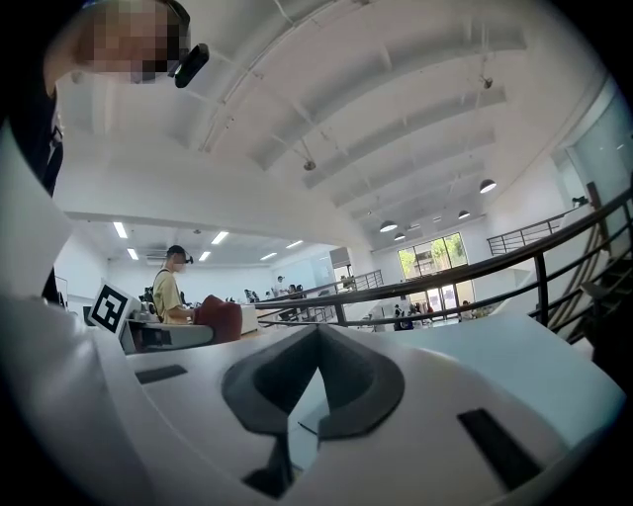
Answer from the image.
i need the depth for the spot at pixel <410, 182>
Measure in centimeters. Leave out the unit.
417.8

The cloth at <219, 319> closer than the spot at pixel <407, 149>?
yes

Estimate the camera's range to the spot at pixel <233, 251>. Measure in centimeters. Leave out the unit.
588.1

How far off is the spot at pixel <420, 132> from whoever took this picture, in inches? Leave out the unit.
98.3

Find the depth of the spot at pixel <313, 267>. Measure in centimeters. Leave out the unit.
610.1

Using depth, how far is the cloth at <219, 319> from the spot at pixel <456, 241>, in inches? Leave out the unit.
320.1

